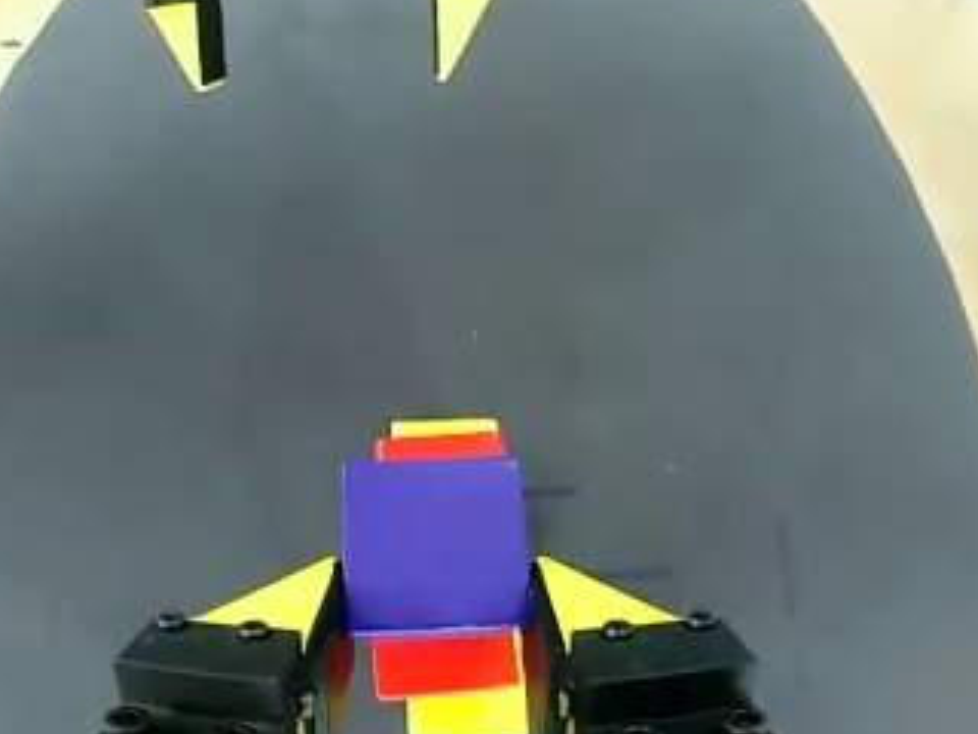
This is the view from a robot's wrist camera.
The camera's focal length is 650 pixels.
Operator: How wide do my fingers need to spread to hold the purple cube at (435, 561)?
Robot: My estimate is 29 millimetres.
Operator: Estimate the distance between the camera and the purple cube at (435, 561).
Robot: Looks like 95 millimetres.
